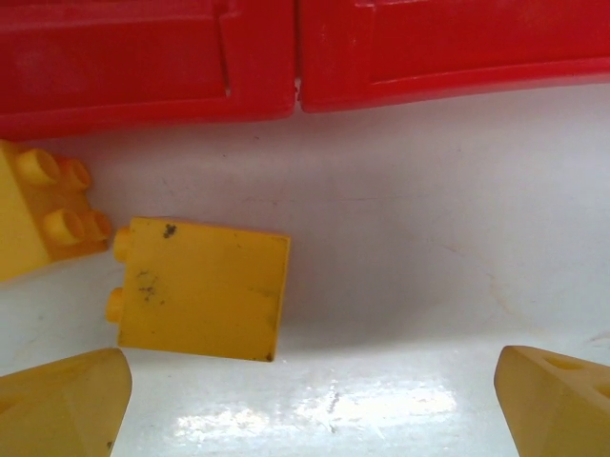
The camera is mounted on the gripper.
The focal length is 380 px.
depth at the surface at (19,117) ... 3 inches
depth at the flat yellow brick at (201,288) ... 4 inches
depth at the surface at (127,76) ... 3 inches
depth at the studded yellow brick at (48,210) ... 4 inches
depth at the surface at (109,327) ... 5 inches
